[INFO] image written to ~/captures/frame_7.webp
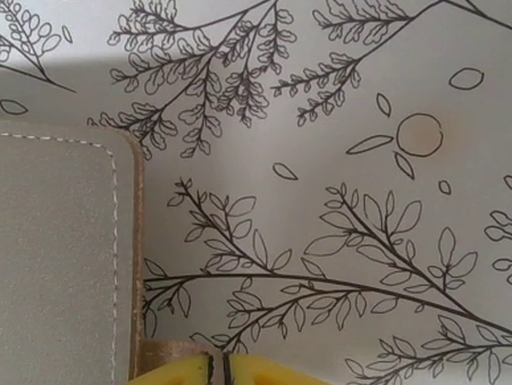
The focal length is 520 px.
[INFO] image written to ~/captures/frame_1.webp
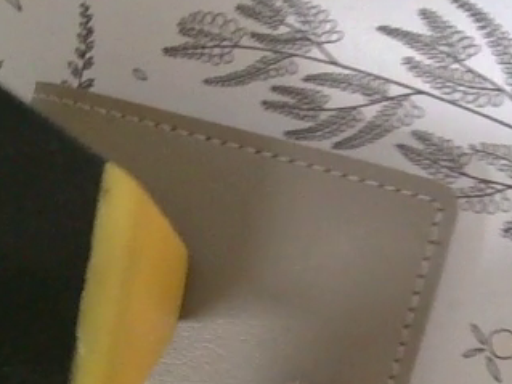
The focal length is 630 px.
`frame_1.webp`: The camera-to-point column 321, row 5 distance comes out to 12.0 cm.
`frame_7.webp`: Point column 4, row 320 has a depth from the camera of 10.6 cm.
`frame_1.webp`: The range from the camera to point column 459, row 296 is 11.4 cm.
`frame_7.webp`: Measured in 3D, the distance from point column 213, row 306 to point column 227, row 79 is 4.9 cm.
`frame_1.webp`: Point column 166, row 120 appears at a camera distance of 12.3 cm.
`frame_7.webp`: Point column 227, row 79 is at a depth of 10.6 cm.
